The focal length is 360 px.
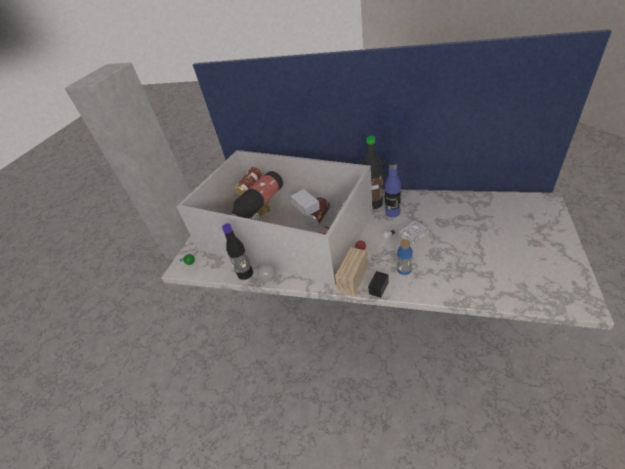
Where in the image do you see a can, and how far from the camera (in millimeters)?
[248,180], 1454 millimeters

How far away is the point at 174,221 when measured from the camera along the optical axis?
2569 millimetres

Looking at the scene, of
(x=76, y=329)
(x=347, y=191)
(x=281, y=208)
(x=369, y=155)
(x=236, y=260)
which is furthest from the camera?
(x=76, y=329)

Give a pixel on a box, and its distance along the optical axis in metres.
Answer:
[378,284], 1.142 metres

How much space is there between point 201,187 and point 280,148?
1.486 feet

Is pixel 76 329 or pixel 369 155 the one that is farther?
pixel 76 329

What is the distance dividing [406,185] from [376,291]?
0.69m

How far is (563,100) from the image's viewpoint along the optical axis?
4.156 ft

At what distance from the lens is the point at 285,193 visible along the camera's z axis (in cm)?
159.9

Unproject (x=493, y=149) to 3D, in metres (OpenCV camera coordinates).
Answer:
(0.723, -0.337, 1.447)

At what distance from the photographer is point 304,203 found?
139.3cm

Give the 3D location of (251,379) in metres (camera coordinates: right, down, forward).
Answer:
(-0.332, 0.788, 1.971)

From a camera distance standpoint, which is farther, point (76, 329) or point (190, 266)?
point (76, 329)

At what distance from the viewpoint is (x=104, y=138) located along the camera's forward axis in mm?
2091

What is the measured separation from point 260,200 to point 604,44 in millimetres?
1233

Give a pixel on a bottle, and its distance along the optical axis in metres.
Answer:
[393,191], 1.348 metres

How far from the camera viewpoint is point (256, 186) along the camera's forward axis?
1.41 metres

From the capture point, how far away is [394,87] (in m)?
1.37

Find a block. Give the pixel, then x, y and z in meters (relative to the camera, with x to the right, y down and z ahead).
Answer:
(352,272), at (0.125, 0.118, 1.143)

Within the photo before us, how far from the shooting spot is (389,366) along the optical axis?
75.29 inches

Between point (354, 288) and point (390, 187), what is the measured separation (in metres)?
0.42
